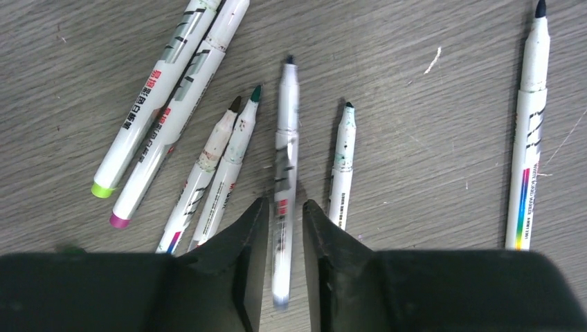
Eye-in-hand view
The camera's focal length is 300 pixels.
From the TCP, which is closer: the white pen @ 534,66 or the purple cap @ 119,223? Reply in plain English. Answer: The purple cap — that one's closer.
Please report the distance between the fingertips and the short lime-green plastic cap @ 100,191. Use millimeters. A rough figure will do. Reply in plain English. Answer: Roughly 86 mm.
